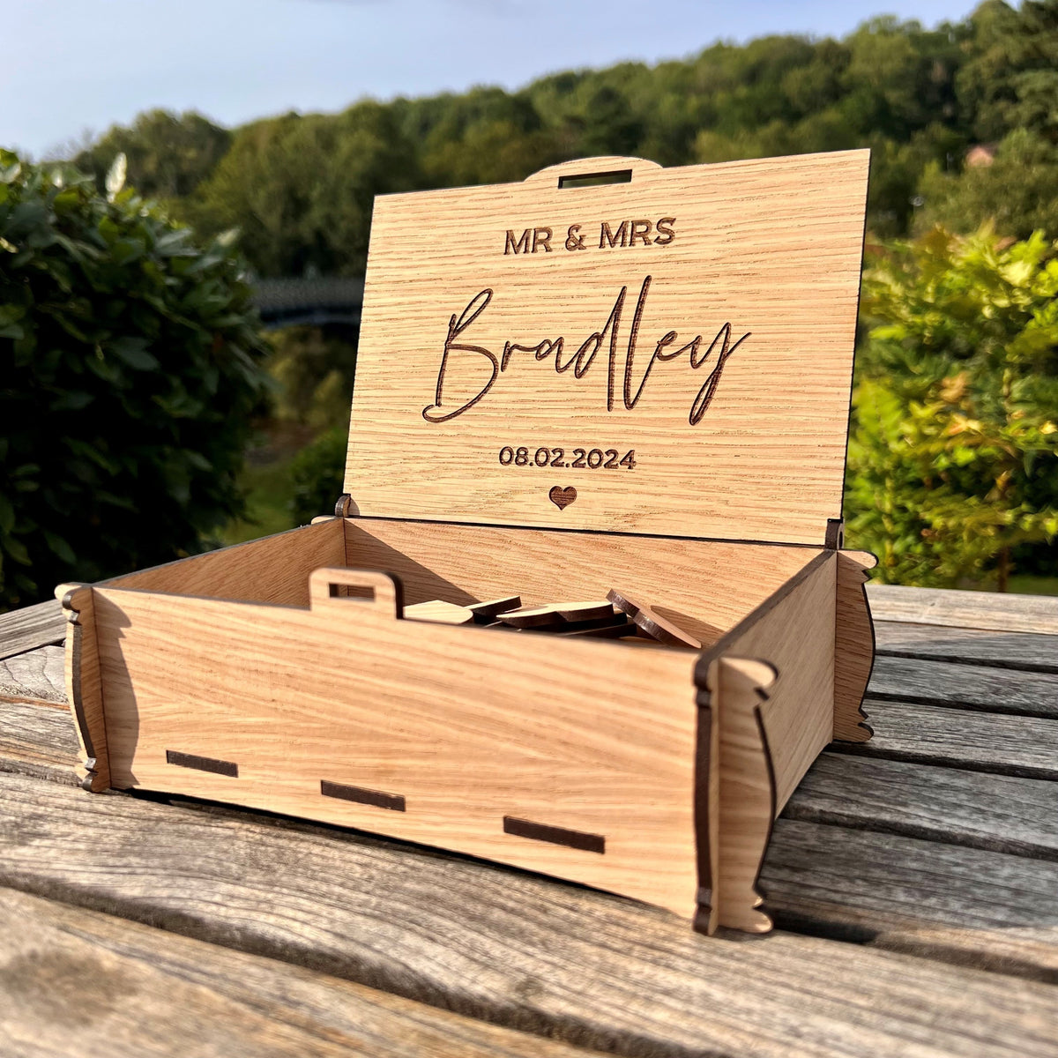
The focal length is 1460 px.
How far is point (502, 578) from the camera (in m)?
0.637
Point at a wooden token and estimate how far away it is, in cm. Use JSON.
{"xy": [652, 621], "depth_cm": 55.7}
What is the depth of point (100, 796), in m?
0.519
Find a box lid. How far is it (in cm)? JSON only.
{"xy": [615, 349], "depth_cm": 61.5}
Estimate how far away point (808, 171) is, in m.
0.589
